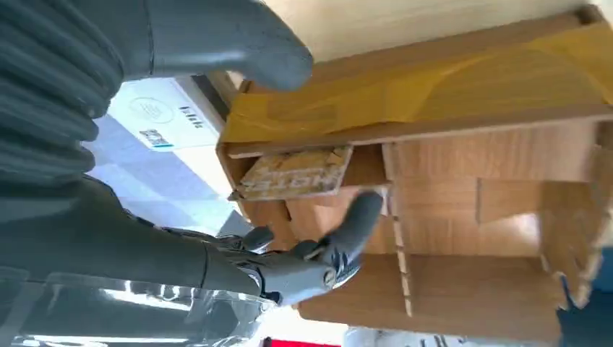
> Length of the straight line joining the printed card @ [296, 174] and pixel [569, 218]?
16.6 cm
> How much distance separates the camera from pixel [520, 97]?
14.2 cm
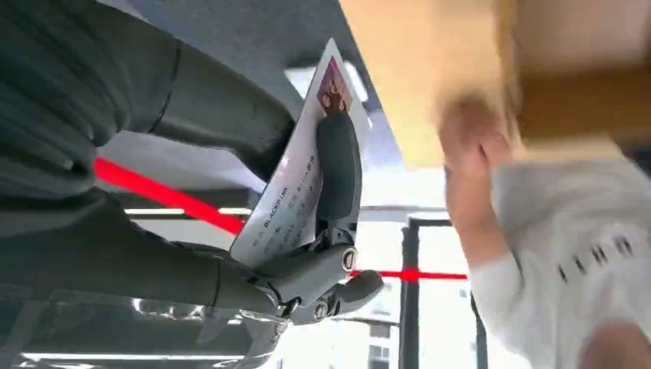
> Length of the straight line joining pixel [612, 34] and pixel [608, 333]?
68.8 cm
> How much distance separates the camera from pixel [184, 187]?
349.6 cm
